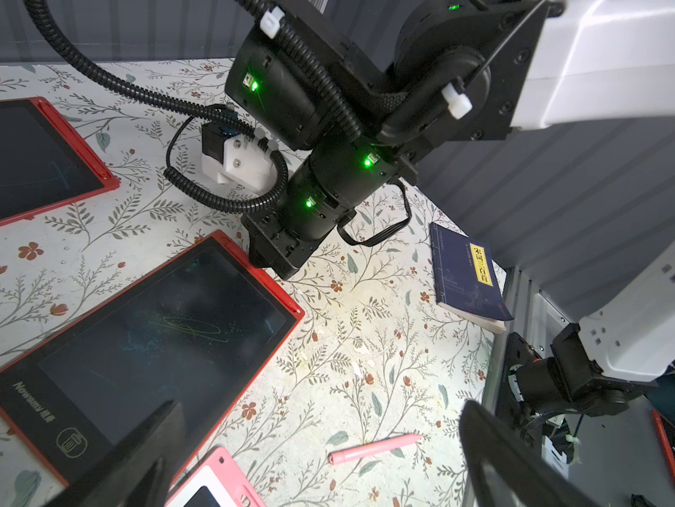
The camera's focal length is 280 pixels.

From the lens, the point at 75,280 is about 24 cm away.
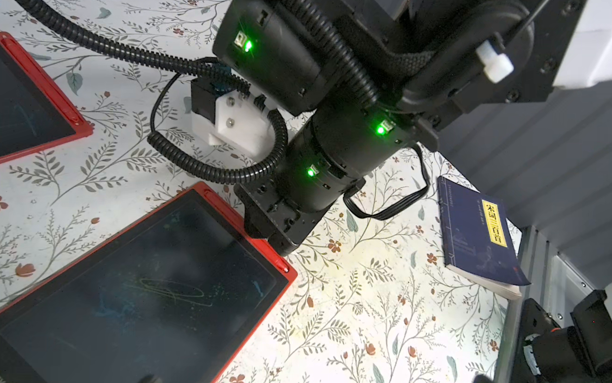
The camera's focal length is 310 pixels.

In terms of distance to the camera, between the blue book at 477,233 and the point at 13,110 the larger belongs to the blue book at 477,233.
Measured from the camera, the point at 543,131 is 57 cm away.
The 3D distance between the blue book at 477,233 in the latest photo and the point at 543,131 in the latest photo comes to 24 cm.
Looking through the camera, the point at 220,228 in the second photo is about 32 cm away.
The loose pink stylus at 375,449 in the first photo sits 30 cm from the camera.
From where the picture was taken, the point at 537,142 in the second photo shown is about 58 cm away.
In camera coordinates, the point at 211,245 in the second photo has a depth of 31 cm.
